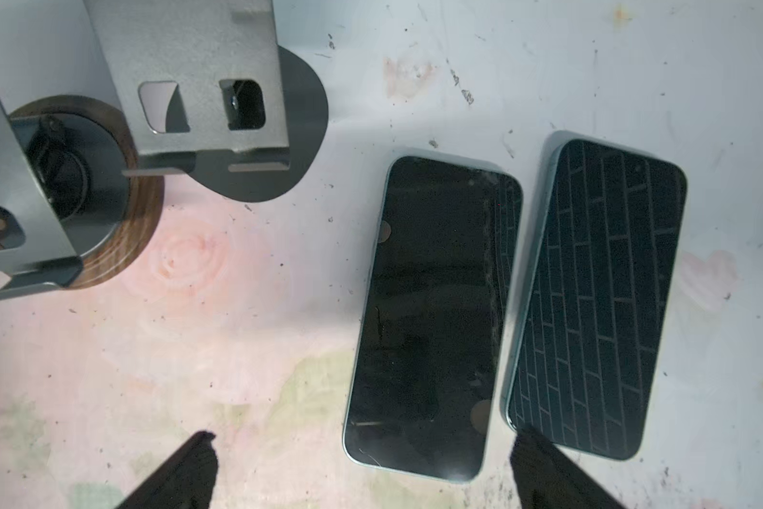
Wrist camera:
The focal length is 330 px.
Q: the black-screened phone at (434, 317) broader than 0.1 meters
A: No
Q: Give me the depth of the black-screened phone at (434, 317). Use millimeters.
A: Approximately 164 millimeters
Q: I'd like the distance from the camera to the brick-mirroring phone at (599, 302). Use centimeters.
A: Approximately 16.7 centimeters
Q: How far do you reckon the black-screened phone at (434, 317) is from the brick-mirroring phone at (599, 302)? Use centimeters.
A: Approximately 8.5 centimeters
